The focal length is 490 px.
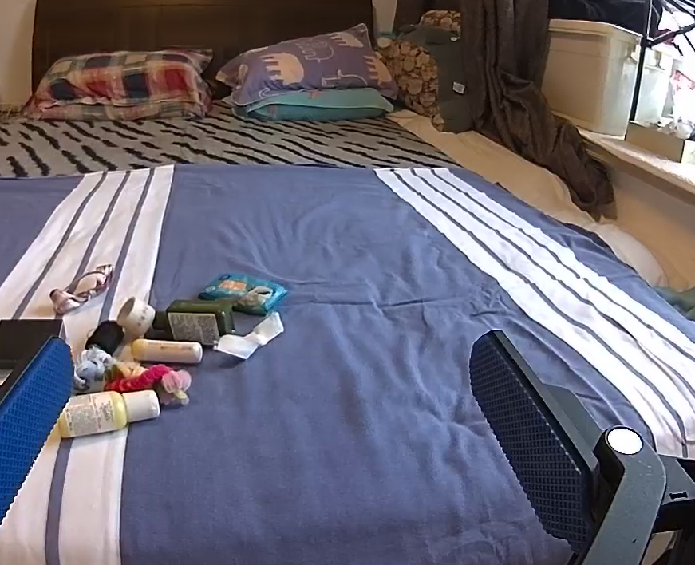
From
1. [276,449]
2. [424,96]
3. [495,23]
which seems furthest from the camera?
[424,96]

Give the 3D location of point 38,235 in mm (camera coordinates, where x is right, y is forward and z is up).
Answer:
(-469, 645, 59)

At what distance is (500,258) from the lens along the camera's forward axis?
2.408 feet

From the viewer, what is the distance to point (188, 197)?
0.844m

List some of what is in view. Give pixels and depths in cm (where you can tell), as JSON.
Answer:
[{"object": "crumpled white wrapper", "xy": [253, 338], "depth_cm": 46.7}, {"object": "bed", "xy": [348, 397], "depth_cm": 41.8}, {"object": "teal packet", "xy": [242, 293]}]

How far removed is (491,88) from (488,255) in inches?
38.30

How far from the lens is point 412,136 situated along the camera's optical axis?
1535mm

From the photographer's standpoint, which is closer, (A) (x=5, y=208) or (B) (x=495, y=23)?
(A) (x=5, y=208)

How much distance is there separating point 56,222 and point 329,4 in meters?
1.645

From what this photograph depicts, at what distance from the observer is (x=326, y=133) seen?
4.876 feet

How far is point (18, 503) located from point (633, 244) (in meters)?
1.028

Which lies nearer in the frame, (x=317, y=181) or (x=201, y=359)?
(x=201, y=359)

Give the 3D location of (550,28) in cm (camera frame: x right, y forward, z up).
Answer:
(68.0, 131.7, 76.2)

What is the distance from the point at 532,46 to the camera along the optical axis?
1.376 metres

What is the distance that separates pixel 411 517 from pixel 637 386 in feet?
0.949

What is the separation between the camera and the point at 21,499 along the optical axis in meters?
0.268

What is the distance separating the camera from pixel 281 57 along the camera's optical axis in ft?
5.373

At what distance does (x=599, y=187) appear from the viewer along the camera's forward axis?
44.91 inches
